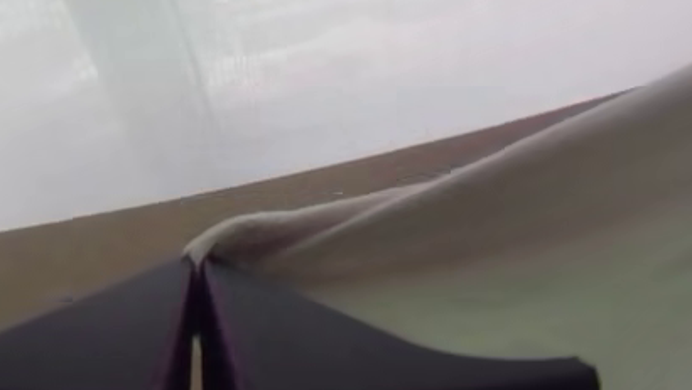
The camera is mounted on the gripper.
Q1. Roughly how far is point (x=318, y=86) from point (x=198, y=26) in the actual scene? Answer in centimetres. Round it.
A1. About 13 centimetres apart.

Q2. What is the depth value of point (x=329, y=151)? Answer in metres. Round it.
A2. Roughly 0.61 metres.

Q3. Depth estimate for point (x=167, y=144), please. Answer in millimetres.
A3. Estimated at 549 millimetres.

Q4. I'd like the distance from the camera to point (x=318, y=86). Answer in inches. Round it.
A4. About 21 inches.

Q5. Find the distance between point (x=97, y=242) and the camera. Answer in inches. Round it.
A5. 9 inches.

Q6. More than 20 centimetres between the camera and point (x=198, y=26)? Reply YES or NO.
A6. YES

